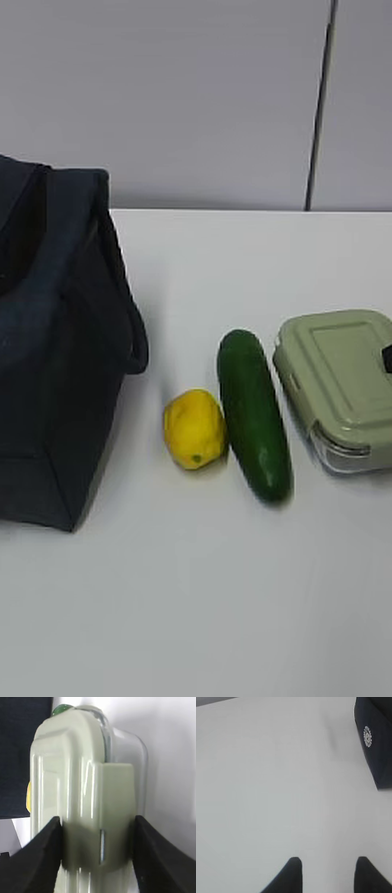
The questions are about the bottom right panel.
The small round white logo at (367,736) is positioned to the gripper's right.
The gripper's remaining advance to be level with the small round white logo at (367,736) is 24 centimeters.
